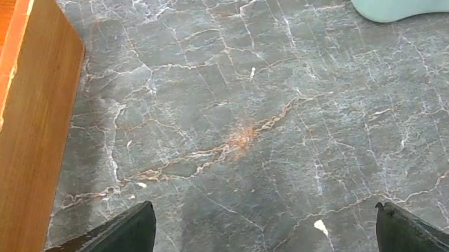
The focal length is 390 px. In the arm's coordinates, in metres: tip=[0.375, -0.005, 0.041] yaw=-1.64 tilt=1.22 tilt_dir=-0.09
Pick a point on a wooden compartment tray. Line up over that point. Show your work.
Wooden compartment tray: pixel (19, 130)
Going straight down, the gripper lands at: (261, 230)
Error right in the image ≈ -0.095 m
Error up in the image ≈ 0.031 m
Image right, in the arm's axes = (cos(yaw), sin(yaw)) = (cos(-1.64), sin(-1.64)) = (-0.069, -0.998)
Image up, in the arm's axes = (-sin(yaw), cos(yaw)) = (0.998, -0.069)
Move = error right × image right + error up × image up = -0.095 × (-0.069, -0.998) + 0.031 × (0.998, -0.069) = (0.037, 0.093) m
Goal = tip + move = (0.375, -0.005) + (0.037, 0.093) = (0.412, 0.088) m
Distance to move = √(0.037² + 0.093²) = 0.100 m
Lined up to begin with (within 0.02 m)? 0.100 ≥ 0.02, so no
